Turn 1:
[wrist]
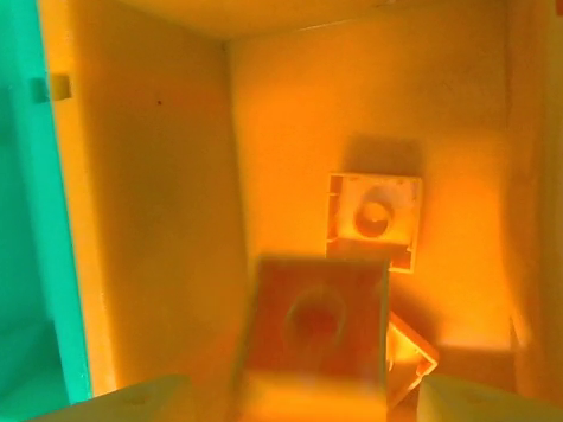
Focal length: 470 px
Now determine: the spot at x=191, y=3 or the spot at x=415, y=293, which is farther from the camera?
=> spot at x=415, y=293
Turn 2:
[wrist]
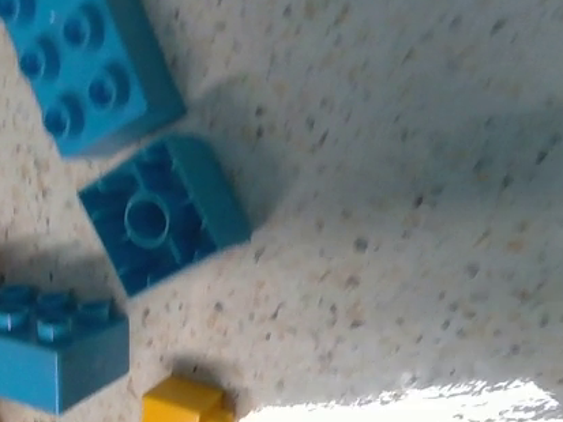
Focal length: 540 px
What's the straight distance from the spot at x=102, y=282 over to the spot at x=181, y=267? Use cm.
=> 5.1
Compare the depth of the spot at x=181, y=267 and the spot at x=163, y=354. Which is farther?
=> spot at x=163, y=354
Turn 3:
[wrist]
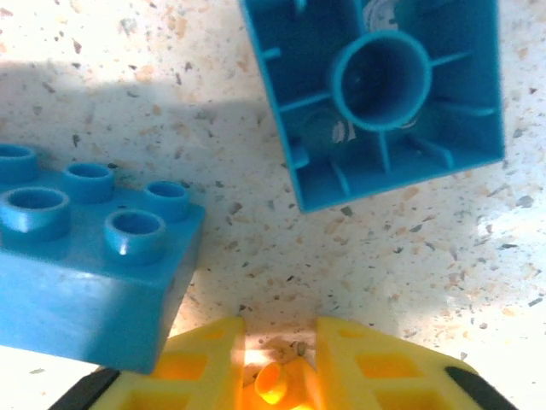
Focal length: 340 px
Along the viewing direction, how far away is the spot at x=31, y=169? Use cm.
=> 6.6
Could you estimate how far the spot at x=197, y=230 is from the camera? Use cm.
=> 7.0
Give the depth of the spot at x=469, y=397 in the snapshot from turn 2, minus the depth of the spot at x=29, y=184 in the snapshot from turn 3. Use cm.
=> 6.8
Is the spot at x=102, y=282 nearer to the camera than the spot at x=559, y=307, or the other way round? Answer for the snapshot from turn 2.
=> spot at x=559, y=307
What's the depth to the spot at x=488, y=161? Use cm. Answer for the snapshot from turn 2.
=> 12.6
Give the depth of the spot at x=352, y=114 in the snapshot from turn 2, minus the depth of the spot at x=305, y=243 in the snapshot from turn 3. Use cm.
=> 5.5
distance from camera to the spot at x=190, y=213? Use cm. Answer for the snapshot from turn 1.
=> 15.4
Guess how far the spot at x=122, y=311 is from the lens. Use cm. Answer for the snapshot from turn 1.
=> 12.5
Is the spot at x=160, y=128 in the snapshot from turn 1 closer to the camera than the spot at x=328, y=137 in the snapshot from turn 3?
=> No
